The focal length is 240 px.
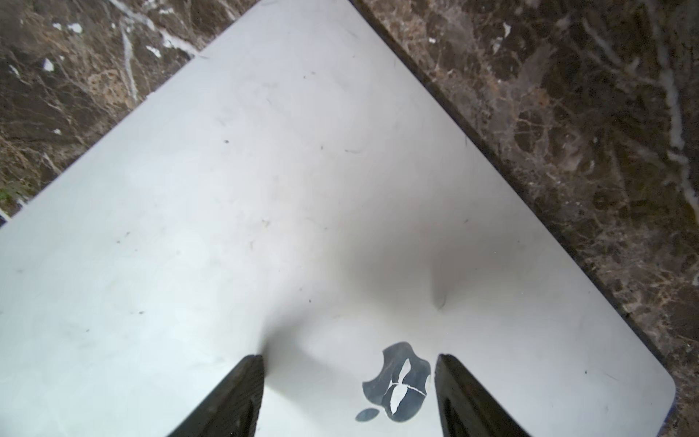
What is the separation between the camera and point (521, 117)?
0.13 m

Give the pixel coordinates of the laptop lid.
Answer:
(264, 189)

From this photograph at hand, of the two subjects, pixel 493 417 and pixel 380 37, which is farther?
pixel 380 37

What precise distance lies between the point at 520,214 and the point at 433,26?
0.350 feet

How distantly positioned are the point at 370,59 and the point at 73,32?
0.17 meters

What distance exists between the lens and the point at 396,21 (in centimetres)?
12.4

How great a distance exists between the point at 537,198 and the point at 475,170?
1.55 inches

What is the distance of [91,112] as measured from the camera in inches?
6.08

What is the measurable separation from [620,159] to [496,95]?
0.242ft

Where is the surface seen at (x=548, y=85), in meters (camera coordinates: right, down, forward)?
(0.103, -0.067, 0.125)

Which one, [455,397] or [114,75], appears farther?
[114,75]

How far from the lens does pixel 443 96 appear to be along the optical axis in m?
0.13

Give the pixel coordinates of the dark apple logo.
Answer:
(397, 381)

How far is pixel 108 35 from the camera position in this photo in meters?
0.14

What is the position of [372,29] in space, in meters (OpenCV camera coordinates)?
(0.014, -0.093, 0.126)

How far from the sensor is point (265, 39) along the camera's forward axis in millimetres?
130

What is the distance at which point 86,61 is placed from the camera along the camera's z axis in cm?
14.7

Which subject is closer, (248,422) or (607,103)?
(248,422)

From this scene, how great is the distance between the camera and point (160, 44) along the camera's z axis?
0.459ft
